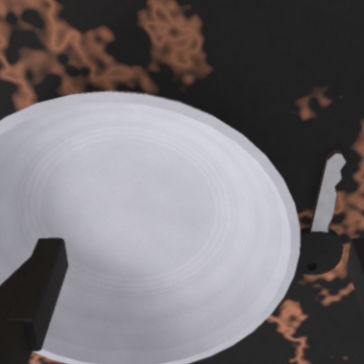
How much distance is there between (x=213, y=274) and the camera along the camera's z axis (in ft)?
0.681

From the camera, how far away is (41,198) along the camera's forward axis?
194 millimetres

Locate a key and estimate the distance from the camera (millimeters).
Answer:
(319, 234), 203 millimeters

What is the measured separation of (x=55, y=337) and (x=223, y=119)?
9.9cm

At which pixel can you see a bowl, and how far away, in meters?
[127,225], 0.200 meters

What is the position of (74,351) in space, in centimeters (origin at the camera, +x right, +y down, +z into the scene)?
(-3.8, 6.0, 20.8)

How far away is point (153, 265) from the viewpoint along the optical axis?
8.28 inches

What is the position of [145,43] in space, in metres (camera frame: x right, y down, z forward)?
(-0.011, -0.041, 0.168)

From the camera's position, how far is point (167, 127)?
17.4 centimetres

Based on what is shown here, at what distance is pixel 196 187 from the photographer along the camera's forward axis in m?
0.191

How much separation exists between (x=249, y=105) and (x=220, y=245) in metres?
0.053

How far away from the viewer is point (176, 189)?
0.192 m

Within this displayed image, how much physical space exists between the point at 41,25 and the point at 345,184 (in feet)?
0.365

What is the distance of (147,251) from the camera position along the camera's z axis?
8.14 inches

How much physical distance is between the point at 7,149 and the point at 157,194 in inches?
1.97

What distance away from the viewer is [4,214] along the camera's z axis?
19.1 cm
